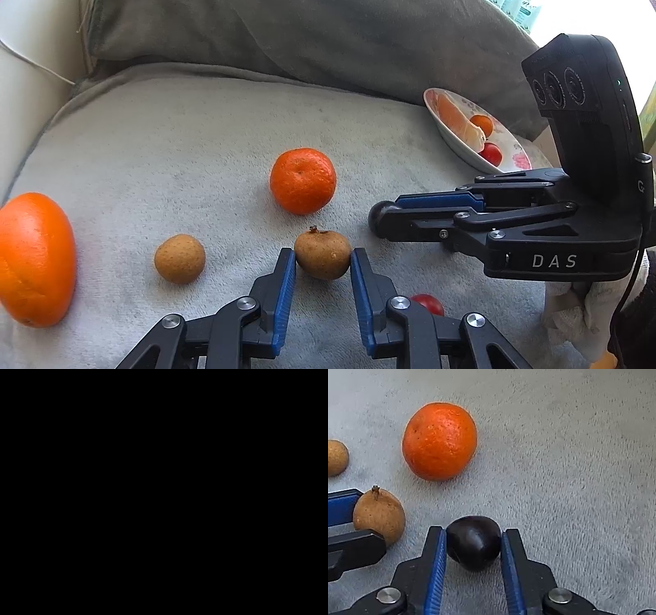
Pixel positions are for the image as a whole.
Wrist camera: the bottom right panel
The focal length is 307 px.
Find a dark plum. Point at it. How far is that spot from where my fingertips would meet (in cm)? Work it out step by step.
Where the fingertips would meet: pixel (472, 544), depth ≈ 12.9 cm
Dark plum: pixel (474, 542), depth ≈ 11.7 cm
Ahead = object depth - fingertip depth = 11.7 - 12.9 = -1.2 cm
Right of the fingertips ≈ 0.1 cm
Down from the fingertips ≈ -0.4 cm
Straight-line distance = √(ahead² + right² + down²) = √((-1.2)² + 0.1² + (-0.4)²) = 1.3 cm
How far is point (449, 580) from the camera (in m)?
0.133
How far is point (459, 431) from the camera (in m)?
0.144
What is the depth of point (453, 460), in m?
0.145
